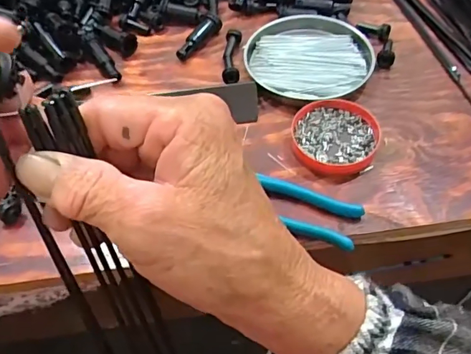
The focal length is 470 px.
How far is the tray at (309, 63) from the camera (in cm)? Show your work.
Edge pixels: (243, 63), (373, 50)
Real size ≈ 14.3 cm
Size in the image = √((373 − 243)² + (63 − 50)²) = 131 px
Distance = focal length × real size ÷ size in the image = 470 × 14.3 ÷ 131 = 51.3 cm
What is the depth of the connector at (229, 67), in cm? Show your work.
Edge pixels: (233, 29), (230, 83)
Real size ≈ 6.0 cm
Size in the image = √((233 − 230)² + (83 − 29)²) = 54 px
Distance = focal length × real size ÷ size in the image = 470 × 6.0 ÷ 54 = 52.2 cm
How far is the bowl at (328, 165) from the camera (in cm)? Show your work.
Edge pixels: (291, 134), (381, 134)
Real size ≈ 8.5 cm
Size in the image = 381 − 291 = 90 px
Distance = focal length × real size ÷ size in the image = 470 × 8.5 ÷ 90 = 44.4 cm
